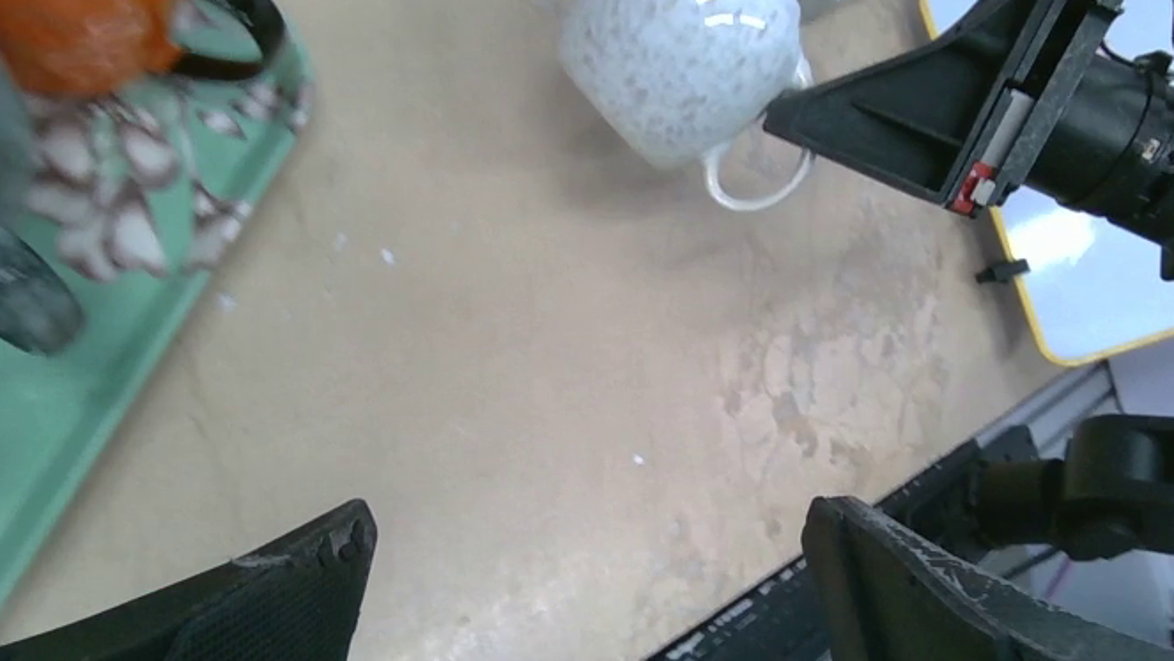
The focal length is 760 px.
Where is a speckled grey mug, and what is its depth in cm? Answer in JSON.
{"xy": [682, 57], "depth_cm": 28.6}
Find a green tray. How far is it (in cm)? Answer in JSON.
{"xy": [0, 417], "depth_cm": 25.3}
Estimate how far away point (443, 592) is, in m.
0.338
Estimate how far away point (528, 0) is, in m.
0.418
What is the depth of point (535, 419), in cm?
38.0
